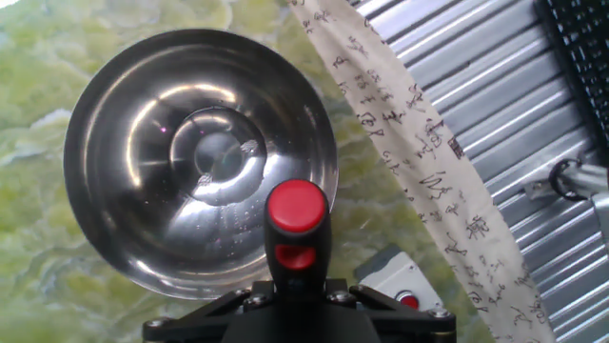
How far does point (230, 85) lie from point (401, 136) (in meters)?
0.234

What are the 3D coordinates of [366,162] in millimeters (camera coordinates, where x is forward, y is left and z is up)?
(593, -82, 7)

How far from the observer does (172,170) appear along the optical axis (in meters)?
0.546

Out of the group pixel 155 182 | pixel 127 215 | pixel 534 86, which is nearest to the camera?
pixel 127 215

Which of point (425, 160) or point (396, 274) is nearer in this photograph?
point (396, 274)

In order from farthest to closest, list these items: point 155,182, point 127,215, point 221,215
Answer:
point 221,215 > point 155,182 > point 127,215

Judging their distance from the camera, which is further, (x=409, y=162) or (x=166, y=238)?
(x=409, y=162)

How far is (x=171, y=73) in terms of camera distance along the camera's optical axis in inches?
18.27

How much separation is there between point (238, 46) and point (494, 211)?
42.7 centimetres

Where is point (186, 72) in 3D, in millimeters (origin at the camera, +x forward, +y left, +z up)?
(469, 132, 103)

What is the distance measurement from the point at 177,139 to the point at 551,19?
0.519 meters

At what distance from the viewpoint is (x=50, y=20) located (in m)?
0.530

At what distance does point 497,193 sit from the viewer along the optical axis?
0.622 metres

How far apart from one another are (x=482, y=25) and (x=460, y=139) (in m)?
0.157

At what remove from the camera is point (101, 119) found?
44.9cm

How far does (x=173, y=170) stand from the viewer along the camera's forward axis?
1.794 ft

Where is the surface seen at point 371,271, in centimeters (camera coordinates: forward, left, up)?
(57.9, -8.7, -13.9)

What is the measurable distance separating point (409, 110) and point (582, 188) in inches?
9.50

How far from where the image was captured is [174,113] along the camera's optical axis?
0.510 meters

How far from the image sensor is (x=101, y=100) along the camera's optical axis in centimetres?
44.1

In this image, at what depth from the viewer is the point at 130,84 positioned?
1.481 ft

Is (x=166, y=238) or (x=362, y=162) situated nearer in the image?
(x=166, y=238)

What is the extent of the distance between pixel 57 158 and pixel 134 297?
0.209 metres
